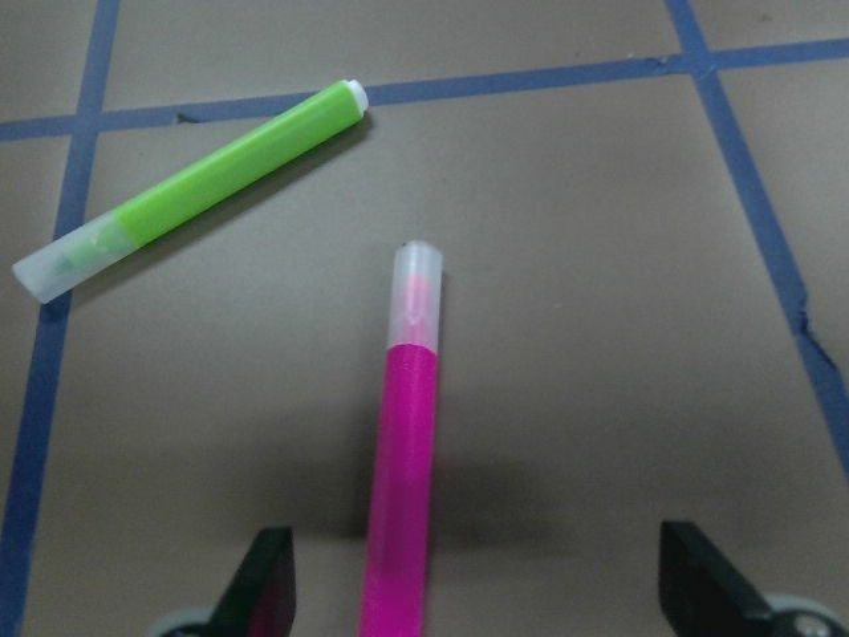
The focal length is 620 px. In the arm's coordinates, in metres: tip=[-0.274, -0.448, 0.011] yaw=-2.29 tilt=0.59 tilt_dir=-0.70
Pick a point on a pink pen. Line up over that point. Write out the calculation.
Pink pen: at (395, 554)
Spot straight below the gripper: (471, 546)
Gap right in the picture ≈ -0.019 m
Gap up in the picture ≈ -0.002 m
Picture right, in the arm's axes = (cos(yaw), sin(yaw)) = (cos(-2.29), sin(-2.29)) = (-0.659, -0.752)
Picture up, in the arm's axes = (-sin(yaw), cos(yaw)) = (0.752, -0.659)
Move = gap right × picture right + gap up × picture up = -0.019 × (-0.659, -0.752) + (-0.002) × (0.752, -0.659) = (0.011, 0.016) m
New position = tip + move = (-0.274, -0.448) + (0.011, 0.016) = (-0.263, -0.432) m
Length of the move = √(0.011² + 0.016²) = 0.019 m
Already lined up (within 0.02 m)? 0.019 < 0.02, so yes
